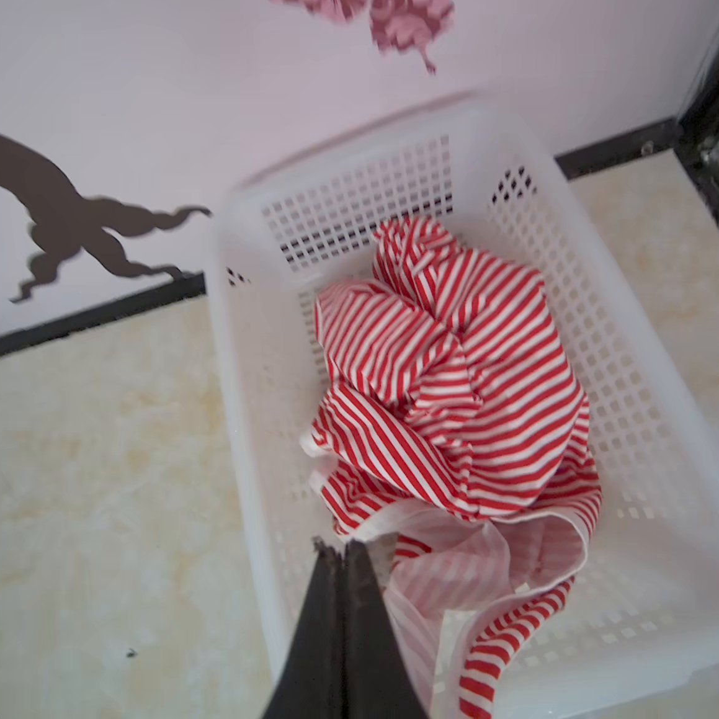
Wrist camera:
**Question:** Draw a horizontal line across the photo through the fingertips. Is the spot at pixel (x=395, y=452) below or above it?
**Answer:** above

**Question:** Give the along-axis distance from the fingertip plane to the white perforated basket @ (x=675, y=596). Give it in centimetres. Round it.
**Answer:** 8

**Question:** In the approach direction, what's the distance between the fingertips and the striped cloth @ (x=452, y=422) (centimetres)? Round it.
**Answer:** 18

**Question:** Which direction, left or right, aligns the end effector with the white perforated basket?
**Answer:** right

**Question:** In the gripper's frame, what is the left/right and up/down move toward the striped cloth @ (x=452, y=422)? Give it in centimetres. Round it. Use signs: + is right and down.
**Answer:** (7, 10)

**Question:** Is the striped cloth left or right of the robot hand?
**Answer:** right

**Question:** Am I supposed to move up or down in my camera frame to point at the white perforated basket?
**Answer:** down

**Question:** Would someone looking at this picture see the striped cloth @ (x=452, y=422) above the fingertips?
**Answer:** yes

